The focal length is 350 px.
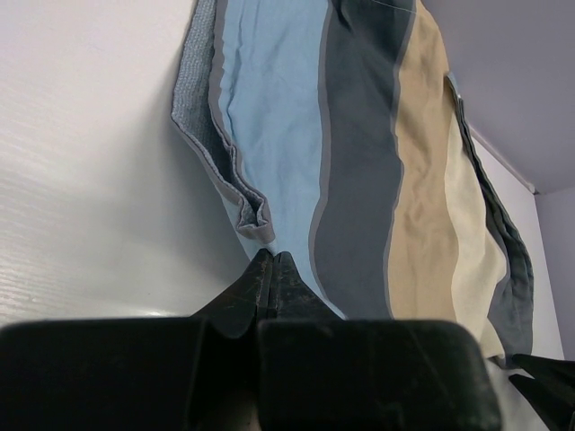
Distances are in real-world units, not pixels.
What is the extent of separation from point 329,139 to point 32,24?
0.22 meters

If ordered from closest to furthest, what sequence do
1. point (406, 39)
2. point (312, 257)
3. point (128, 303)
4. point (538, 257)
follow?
1. point (128, 303)
2. point (312, 257)
3. point (406, 39)
4. point (538, 257)

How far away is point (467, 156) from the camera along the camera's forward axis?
48.3cm

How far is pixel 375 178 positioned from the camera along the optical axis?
349 millimetres

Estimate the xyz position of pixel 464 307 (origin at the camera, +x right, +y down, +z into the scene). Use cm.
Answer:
(20.2, 10.0, 40.2)

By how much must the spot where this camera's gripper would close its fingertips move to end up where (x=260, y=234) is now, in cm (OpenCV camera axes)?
(-0.7, -1.0, 1.1)

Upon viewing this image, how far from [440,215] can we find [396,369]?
415mm

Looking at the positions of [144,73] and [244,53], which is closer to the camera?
[144,73]

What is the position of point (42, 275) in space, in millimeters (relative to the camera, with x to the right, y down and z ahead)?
(-116, 26, 163)

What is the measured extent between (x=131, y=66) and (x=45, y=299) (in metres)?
0.15

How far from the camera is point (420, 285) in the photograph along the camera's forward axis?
1.178 ft

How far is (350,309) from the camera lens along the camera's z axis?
289mm

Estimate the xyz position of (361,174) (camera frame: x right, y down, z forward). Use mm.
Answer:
(69, -44, 338)

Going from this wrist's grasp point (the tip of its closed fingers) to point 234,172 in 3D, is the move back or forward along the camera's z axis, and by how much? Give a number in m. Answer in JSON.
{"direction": "forward", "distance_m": 0.051}

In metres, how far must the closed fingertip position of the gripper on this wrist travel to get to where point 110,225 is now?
0.10

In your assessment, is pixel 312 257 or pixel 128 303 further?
pixel 312 257

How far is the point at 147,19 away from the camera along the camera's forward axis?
0.793 ft

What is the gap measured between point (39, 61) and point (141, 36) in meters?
0.07

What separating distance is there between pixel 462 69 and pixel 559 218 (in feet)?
1.45

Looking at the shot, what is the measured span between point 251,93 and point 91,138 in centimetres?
12.3

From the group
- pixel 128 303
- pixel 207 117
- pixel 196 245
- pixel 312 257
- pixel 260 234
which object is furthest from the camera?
pixel 312 257

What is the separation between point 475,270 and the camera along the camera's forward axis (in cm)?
42.9

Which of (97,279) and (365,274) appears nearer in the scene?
(97,279)

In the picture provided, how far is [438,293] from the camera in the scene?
378mm

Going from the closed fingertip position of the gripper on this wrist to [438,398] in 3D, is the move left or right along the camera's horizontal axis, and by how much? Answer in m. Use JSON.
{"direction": "right", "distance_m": 0.019}

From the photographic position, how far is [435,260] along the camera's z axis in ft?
1.26

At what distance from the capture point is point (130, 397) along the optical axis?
0.099 feet
